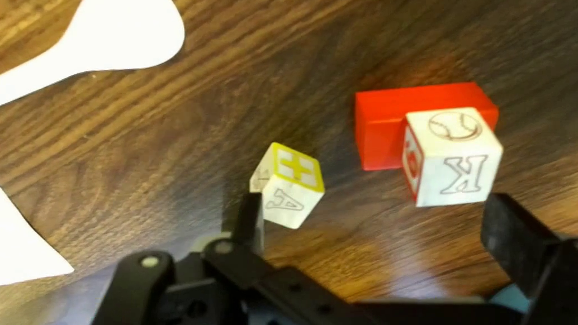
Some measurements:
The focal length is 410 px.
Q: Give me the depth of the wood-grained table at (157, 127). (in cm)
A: 21.5 centimeters
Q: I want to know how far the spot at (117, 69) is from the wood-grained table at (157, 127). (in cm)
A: 3.5 centimeters
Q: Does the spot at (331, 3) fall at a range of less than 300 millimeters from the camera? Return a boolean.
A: true
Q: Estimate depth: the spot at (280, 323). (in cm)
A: 8.7 centimeters
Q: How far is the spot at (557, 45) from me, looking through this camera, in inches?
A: 7.6 inches
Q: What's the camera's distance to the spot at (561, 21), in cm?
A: 18.5 centimeters
